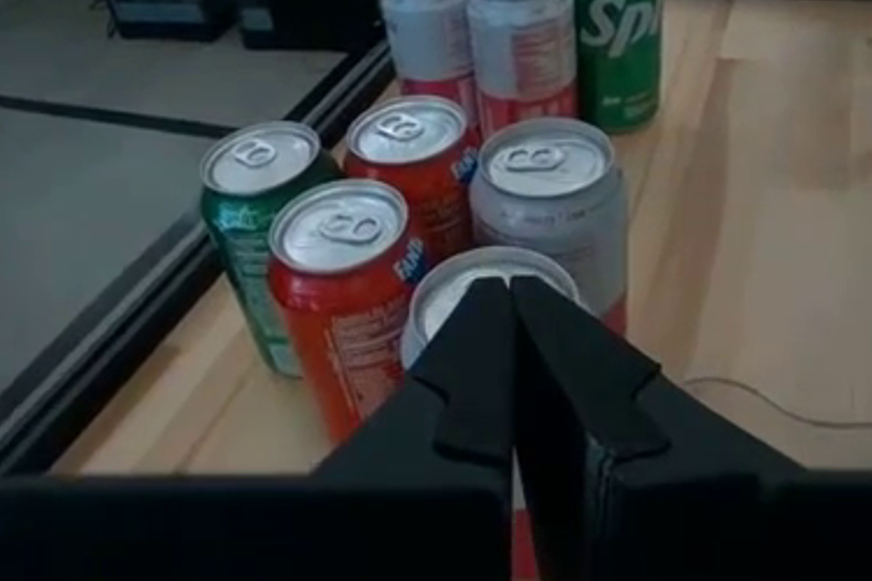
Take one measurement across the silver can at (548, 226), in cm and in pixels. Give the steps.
Actual span: about 6.0 cm
Edges: (475, 226), (626, 226)
Span in the image = 626 - 475 = 151 px
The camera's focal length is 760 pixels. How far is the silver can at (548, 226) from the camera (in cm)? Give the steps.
Depth = focal length * actual span / span in the image = 760 * 6.0 / 151 = 30.2 cm
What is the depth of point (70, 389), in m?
0.386
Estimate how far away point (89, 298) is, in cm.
179.8
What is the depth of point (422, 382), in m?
0.073
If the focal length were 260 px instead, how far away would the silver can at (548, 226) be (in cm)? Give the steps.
Depth = focal length * actual span / span in the image = 260 * 6.0 / 151 = 10.3 cm
